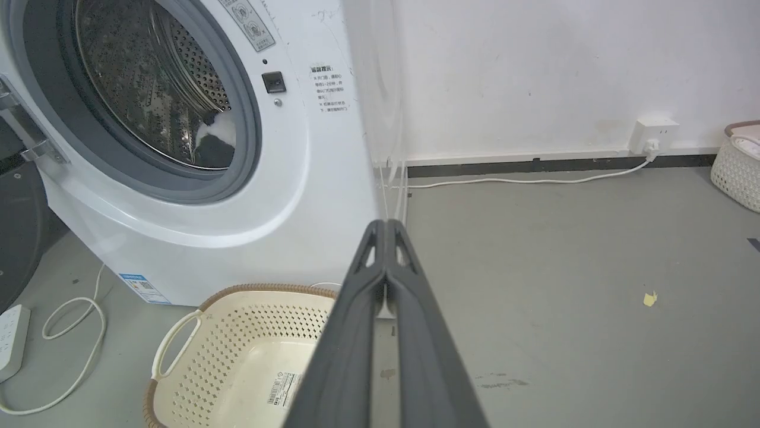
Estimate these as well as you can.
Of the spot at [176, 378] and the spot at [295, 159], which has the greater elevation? The spot at [295, 159].
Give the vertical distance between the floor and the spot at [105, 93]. 47.0 centimetres.
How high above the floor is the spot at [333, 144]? 40.9 centimetres.
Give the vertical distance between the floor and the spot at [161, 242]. 24.3 centimetres.
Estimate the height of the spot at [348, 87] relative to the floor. 46.9 centimetres.
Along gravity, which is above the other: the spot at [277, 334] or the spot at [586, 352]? The spot at [277, 334].
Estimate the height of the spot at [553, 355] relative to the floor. 0.0 centimetres.
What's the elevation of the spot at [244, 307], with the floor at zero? 10.9 centimetres.
